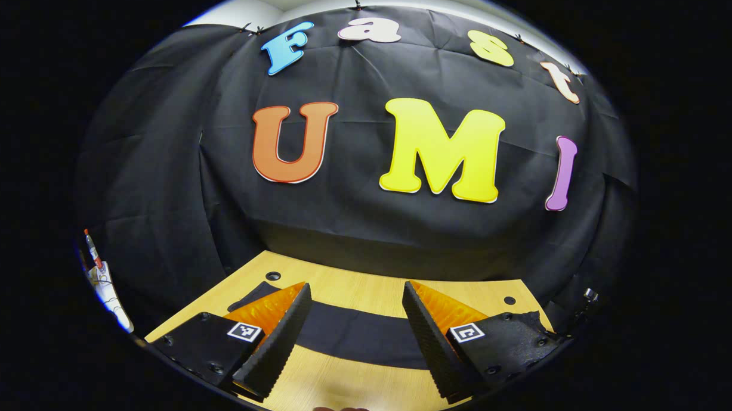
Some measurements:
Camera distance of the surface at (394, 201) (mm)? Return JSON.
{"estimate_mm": 510}
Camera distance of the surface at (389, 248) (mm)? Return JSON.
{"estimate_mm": 556}
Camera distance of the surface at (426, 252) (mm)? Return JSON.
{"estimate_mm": 540}
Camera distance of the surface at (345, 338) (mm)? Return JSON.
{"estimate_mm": 340}
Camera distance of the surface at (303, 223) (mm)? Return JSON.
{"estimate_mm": 579}
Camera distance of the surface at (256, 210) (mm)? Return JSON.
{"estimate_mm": 598}
